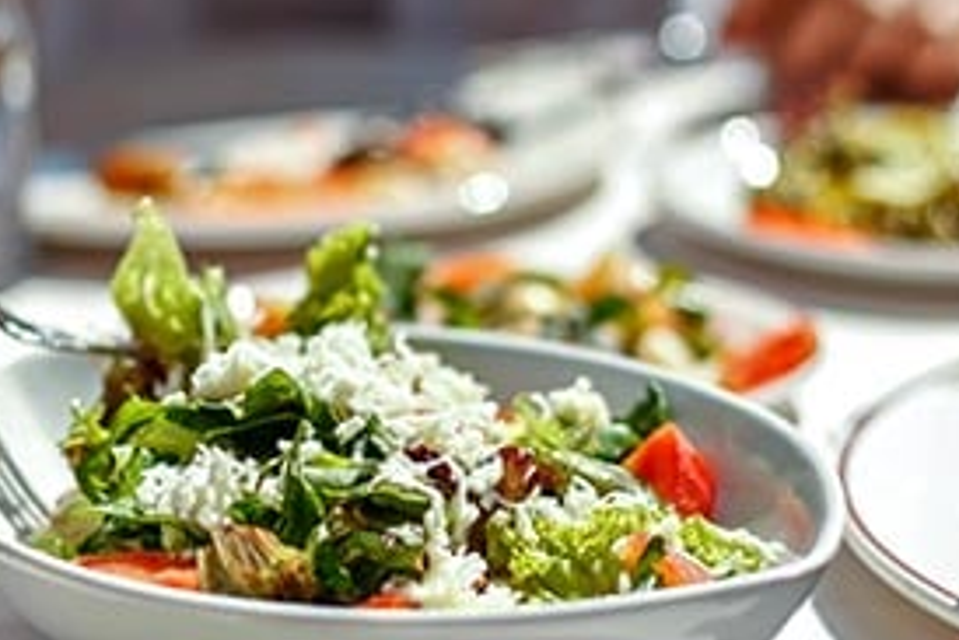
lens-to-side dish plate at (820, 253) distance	1179 millimeters
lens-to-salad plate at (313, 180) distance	1279 millimeters
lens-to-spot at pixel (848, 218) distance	1223 millimeters
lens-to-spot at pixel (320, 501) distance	852 millimeters
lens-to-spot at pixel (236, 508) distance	860 millimeters
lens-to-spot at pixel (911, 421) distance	1002 millimeters
